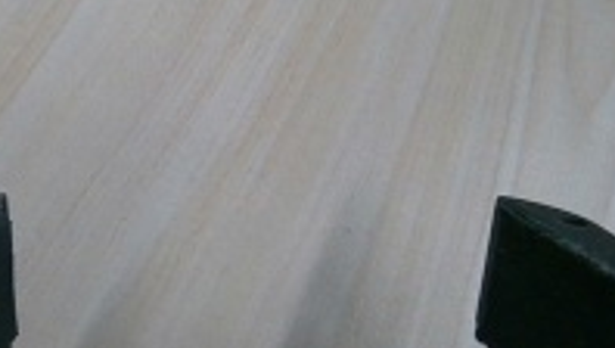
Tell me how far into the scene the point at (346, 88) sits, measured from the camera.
16.1 centimeters
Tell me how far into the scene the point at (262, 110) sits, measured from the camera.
15.3 centimeters
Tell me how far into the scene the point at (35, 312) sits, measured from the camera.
12.0 centimeters
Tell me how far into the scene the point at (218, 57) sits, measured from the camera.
15.7 centimeters
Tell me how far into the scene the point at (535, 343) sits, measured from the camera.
9.1 centimeters
